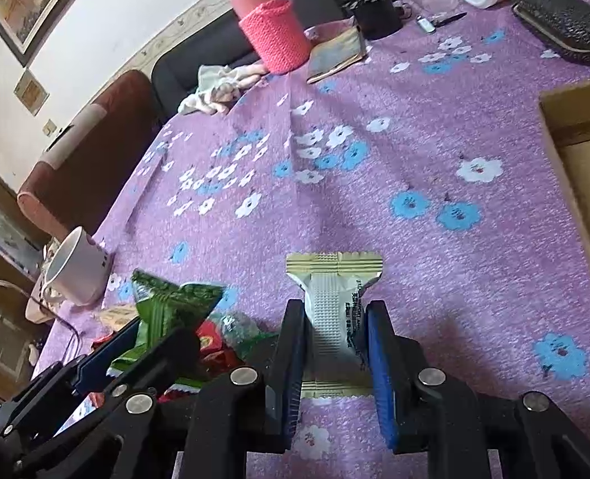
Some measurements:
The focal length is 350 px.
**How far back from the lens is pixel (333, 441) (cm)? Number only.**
14.0

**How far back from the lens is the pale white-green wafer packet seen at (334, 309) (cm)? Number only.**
11.4

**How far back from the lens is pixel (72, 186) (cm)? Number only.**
121.3

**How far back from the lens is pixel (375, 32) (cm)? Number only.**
39.1

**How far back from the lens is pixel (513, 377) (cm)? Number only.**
11.2

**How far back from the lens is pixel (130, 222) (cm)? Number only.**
41.6

